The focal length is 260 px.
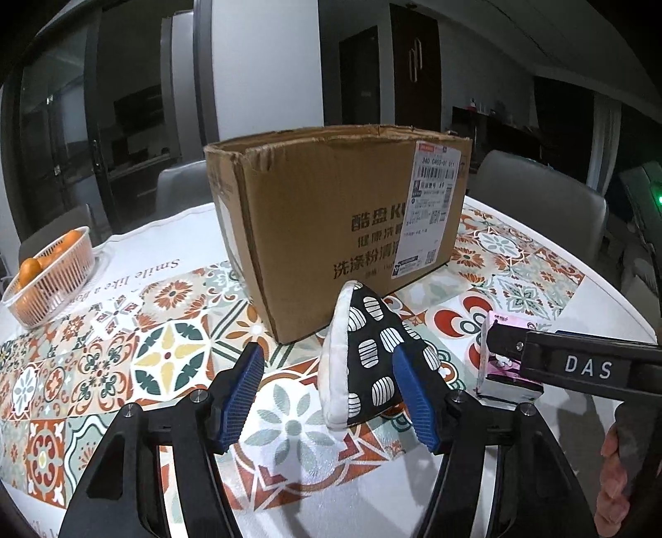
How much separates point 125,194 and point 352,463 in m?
3.567

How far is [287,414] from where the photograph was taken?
0.153 meters

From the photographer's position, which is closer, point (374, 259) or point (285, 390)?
point (285, 390)

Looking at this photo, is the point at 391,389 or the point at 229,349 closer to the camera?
the point at 391,389

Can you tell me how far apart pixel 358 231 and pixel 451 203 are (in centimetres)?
12.3

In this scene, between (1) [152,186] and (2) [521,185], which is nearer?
(2) [521,185]

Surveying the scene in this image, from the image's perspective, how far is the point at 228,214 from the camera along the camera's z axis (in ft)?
0.543

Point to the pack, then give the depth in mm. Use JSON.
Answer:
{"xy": [505, 373], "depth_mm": 132}

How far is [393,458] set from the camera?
0.404 ft

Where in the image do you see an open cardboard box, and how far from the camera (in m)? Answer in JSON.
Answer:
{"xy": [344, 224], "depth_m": 0.165}

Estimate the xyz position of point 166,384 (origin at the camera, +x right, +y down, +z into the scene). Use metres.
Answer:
(-0.132, 0.084, 0.166)

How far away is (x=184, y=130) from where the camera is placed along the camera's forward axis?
108.2cm

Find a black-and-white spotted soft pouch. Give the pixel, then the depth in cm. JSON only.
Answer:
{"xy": [364, 356], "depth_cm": 13.5}

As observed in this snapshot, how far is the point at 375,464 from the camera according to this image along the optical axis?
12.1 centimetres

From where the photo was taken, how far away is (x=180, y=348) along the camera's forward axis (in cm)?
19.7

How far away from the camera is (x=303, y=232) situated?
0.492 ft

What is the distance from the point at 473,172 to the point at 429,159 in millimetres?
2940

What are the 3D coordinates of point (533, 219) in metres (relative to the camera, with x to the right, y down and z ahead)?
(0.439, -0.133, 0.400)

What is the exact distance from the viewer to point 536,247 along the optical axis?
321 millimetres

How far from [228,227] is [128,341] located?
168mm
